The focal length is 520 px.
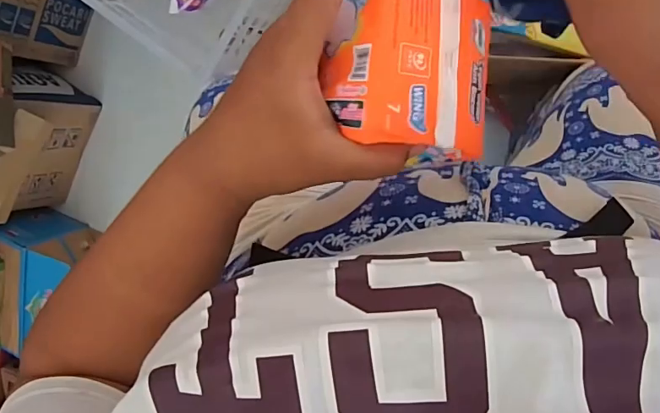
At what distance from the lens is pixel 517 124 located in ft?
2.974

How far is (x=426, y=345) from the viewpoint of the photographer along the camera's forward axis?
0.549 ft

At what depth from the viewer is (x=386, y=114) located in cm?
24.1

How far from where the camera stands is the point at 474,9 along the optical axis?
261 mm

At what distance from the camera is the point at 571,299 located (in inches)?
6.97

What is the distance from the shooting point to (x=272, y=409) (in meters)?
0.163

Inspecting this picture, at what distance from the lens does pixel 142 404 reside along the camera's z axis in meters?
0.178

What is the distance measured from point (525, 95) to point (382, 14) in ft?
2.426

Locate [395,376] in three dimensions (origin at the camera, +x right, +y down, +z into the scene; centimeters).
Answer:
(2.1, 5.7, 16.6)

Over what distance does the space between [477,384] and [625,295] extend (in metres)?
0.069

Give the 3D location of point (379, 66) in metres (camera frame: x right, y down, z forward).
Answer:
(0.022, -0.066, 0.238)

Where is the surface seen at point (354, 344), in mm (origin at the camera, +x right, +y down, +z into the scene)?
(8, 47, 173)

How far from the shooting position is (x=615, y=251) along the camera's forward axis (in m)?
0.207

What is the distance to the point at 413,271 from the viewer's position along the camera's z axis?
219 mm
